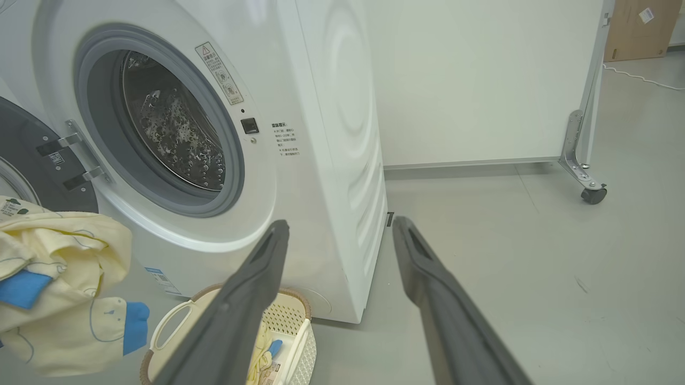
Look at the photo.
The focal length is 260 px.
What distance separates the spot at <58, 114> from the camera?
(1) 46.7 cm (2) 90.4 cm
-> 1
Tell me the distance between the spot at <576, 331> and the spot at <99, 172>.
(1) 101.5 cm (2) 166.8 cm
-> 1
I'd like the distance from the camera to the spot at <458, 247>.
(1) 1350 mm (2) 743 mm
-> 2
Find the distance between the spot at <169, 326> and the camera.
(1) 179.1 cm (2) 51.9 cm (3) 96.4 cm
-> 2
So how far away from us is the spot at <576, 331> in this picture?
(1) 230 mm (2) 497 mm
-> 2
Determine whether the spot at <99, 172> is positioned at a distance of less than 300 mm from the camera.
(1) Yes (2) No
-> 2
